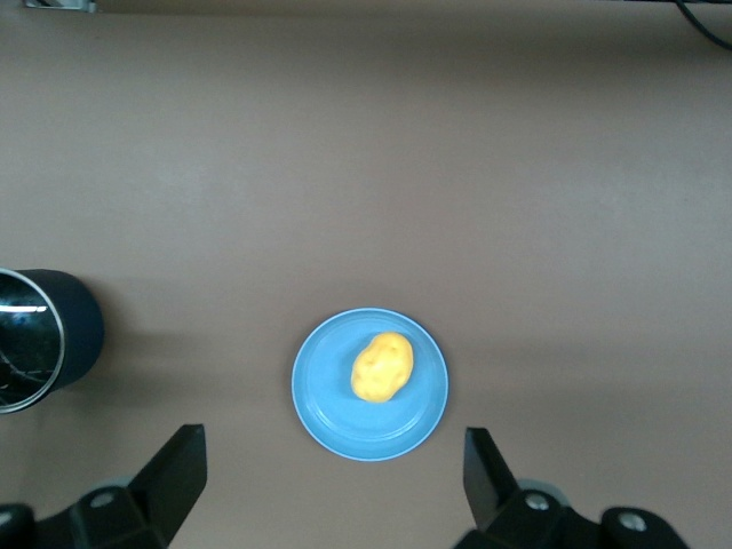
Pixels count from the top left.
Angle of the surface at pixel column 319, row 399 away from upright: 80°
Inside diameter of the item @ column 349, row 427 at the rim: 0.18 m
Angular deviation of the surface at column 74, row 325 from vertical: 5°
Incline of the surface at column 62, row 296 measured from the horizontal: 88°
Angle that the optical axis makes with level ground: 86°
